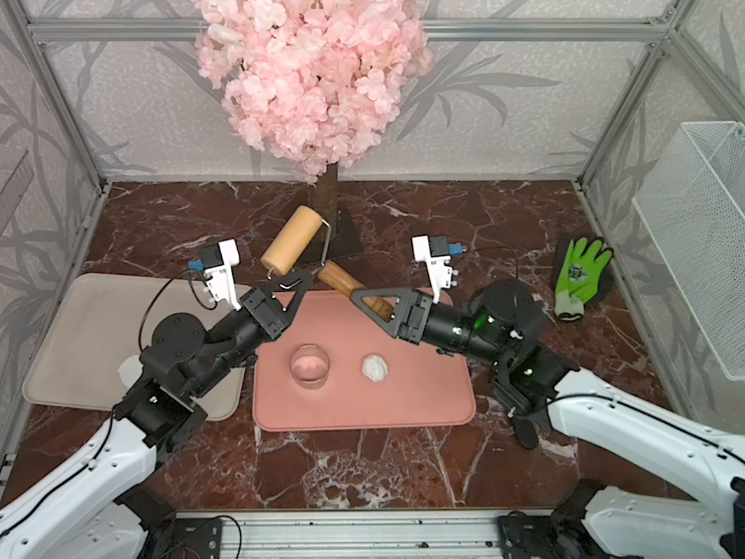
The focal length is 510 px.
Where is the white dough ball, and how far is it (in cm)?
(374, 368), 89.9 cm
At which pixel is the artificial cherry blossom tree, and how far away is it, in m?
(312, 53), 0.644 m
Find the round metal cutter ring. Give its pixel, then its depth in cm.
(309, 363), 92.7 cm
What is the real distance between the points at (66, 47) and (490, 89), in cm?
86.1
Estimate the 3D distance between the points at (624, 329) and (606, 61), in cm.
53.2
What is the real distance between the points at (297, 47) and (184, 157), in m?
0.66
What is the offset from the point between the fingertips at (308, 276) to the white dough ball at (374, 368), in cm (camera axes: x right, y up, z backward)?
11.0, -18.2, -20.9
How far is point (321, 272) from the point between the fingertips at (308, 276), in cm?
1.8
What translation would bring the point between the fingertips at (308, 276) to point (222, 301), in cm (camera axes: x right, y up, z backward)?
-10.8, -2.8, 3.7
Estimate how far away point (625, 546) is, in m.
0.60
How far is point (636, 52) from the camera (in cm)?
102.5
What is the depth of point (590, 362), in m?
0.94
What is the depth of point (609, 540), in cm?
61.4
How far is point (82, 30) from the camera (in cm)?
94.8
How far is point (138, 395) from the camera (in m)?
0.59
